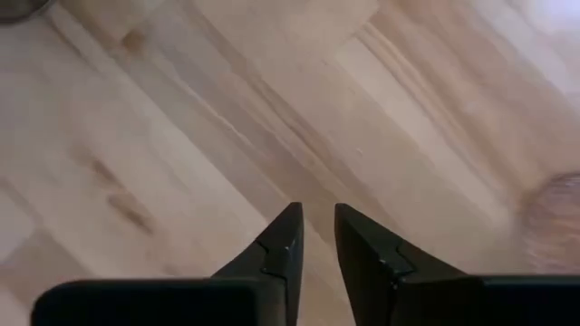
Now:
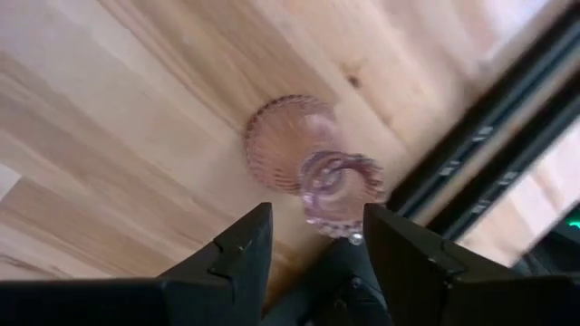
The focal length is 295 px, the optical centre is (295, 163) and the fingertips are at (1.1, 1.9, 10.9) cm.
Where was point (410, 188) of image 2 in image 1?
out of view
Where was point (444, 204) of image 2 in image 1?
out of view
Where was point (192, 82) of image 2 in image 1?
[468, 154]
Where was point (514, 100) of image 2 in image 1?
out of view
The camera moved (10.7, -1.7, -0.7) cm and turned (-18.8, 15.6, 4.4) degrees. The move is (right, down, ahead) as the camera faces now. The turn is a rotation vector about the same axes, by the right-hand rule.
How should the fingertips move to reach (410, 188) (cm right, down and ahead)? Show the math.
Match in image 1: out of view, so can't triangulate
Estimated depth ≈ 25.3 cm
Right of the camera = (x - centre x) × depth / focal length = (410 - 295) × 25.3 / 295 = 9.9 cm
Down from the camera = (y - centre y) × depth / focal length = (188 - 163) × 25.3 / 295 = 2.1 cm
From the fingertips = (right, down, depth) - fingertips = (9.9, 2.1, 25.3) - (1.1, 1.9, 10.9) = (8.8, 0.2, 14.4) cm
Between the fingers? no
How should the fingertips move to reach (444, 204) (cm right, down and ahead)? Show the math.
Match in image 1: out of view, so can't triangulate
Estimated depth ≈ 27.2 cm
Right of the camera ≈ 13.9 cm
Down from the camera ≈ 3.8 cm
From the fingertips = (right, down, depth) - fingertips = (13.9, 3.8, 27.2) - (1.1, 1.9, 10.9) = (12.8, 1.9, 16.3) cm
Between the fingers? no
